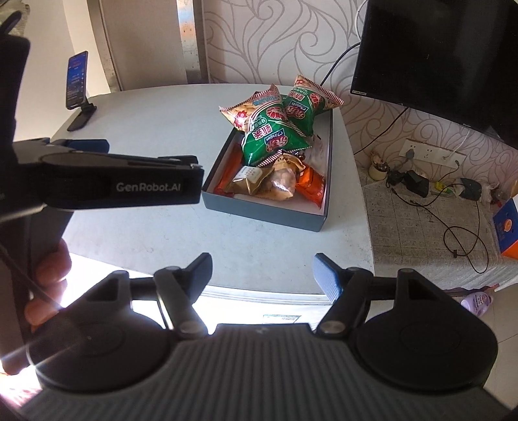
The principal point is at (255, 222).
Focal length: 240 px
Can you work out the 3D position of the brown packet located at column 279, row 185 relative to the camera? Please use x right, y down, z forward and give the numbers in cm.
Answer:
(2.4, -1.9, 33.8)
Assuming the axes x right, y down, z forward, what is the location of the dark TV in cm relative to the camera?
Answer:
(51.6, -39.4, 44.0)
